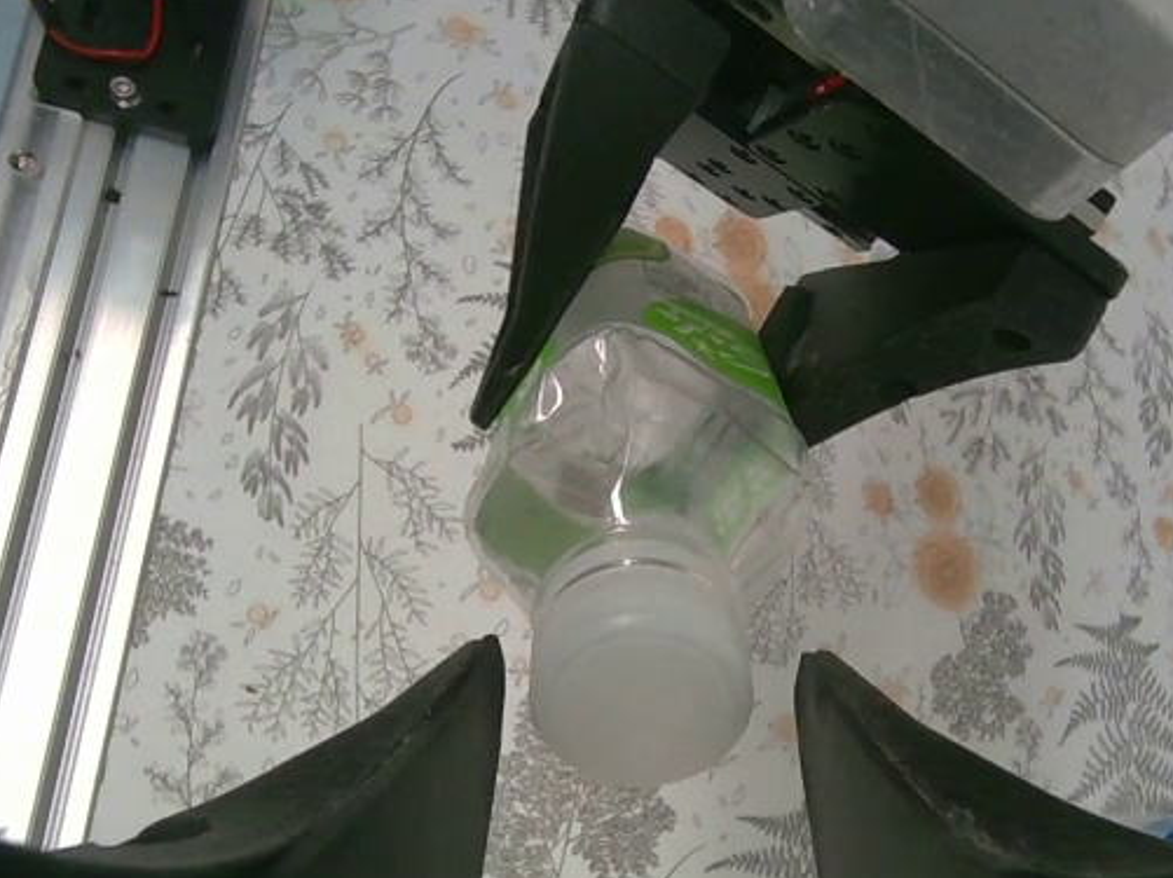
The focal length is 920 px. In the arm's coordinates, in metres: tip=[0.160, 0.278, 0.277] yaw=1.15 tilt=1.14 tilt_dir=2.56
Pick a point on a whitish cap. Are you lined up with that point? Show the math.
Whitish cap: pixel (638, 677)
Going straight down, the gripper lands at: (649, 669)
Offset right in the picture ≈ -0.007 m
Offset up in the picture ≈ -0.003 m
Picture right, in the arm's axes = (cos(yaw), sin(yaw)) = (cos(1.15), sin(1.15)) = (0.408, 0.913)
Picture up, in the arm's axes = (-sin(yaw), cos(yaw)) = (-0.913, 0.408)
Move = offset right × picture right + offset up × picture up = -0.007 × (0.408, 0.913) + (-0.003) × (-0.913, 0.408) = (0.000, -0.008) m
Goal = tip + move = (0.160, 0.278) + (0.000, -0.008) = (0.160, 0.270) m
Distance to move = √(0.000² + (-0.008)²) = 0.008 m
Lined up (within 0.02 m)? 0.008 < 0.02, so yes
